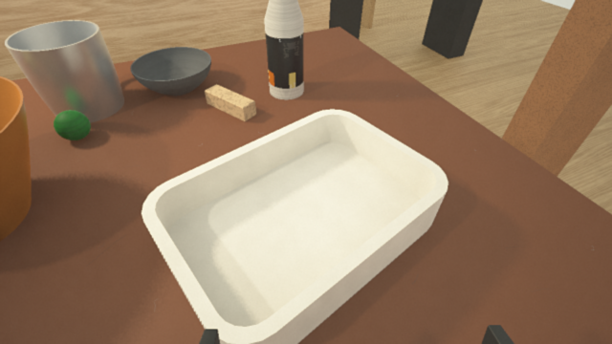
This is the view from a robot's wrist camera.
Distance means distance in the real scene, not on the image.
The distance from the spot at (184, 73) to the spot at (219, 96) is 10.3cm.
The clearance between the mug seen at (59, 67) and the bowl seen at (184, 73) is 1.5cm.
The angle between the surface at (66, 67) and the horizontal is 89 degrees.
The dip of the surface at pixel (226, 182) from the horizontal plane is 90 degrees.
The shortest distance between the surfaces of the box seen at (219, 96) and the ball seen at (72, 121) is 12.2cm.
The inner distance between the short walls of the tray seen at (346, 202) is 18.1cm.
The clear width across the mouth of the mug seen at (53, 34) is 7.9cm.
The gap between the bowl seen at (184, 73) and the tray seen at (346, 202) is 15.4cm.
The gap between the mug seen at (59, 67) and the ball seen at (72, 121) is 0.8cm.
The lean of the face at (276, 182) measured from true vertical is 90 degrees.
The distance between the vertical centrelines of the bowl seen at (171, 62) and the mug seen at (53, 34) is 10.2cm.
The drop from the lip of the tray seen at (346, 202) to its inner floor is 3.3cm.
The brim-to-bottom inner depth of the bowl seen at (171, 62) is 3.2cm.
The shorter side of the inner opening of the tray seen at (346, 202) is 12.1cm.
